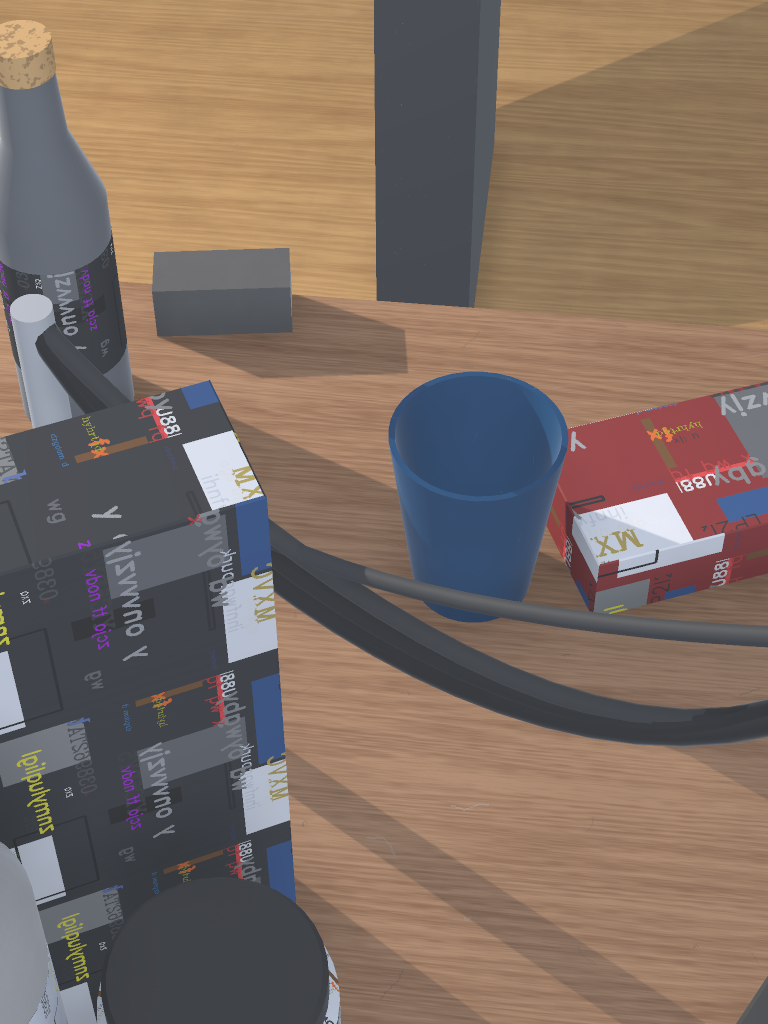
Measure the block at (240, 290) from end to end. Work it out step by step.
Physical size ≈ 7.6 cm
Opposite edges: (152, 294), (291, 289)
Size in pixels = √((291 - 152)² + (294 - 289)²) = 139 px
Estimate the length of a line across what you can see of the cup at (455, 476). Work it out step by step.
Physical size ≈ 7.6 cm
Opposite edges: (392, 462), (553, 498)
Size in pixels = √((553 - 392)² + (498 - 462)²) = 165 px
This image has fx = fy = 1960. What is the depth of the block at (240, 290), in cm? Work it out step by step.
Distance from the camera = focal length × physical size / size in pixels = 1960 × 7.6 / 139 = 107.2 cm
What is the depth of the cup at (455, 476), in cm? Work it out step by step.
Distance from the camera = focal length × physical size / size in pixels = 1960 × 7.6 / 165 = 90.3 cm
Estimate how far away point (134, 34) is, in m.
2.719
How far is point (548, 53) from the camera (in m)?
2.686
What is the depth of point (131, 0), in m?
2.774
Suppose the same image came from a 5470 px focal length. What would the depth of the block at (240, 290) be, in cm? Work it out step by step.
Distance from the camera = focal length × physical size / size in pixels = 5470 × 7.6 / 139 = 299.1 cm
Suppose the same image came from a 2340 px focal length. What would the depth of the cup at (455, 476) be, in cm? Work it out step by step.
Distance from the camera = focal length × physical size / size in pixels = 2340 × 7.6 / 165 = 107.8 cm
